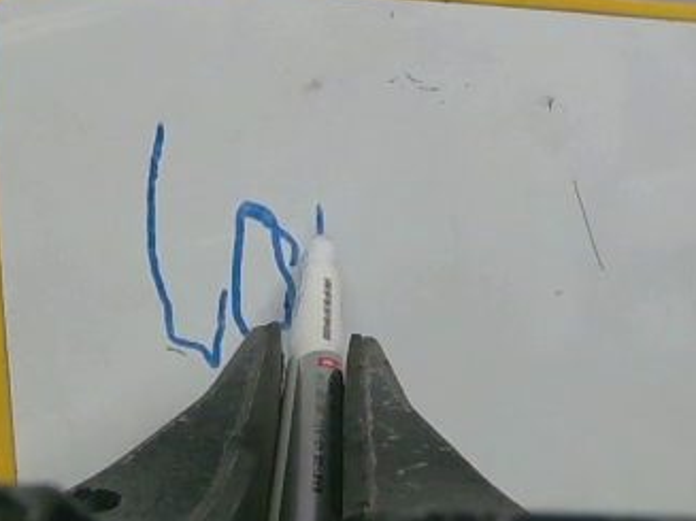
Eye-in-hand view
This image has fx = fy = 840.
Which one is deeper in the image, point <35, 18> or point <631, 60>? point <631, 60>
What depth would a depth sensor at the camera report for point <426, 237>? 9.3in
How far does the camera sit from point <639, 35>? 10.5in
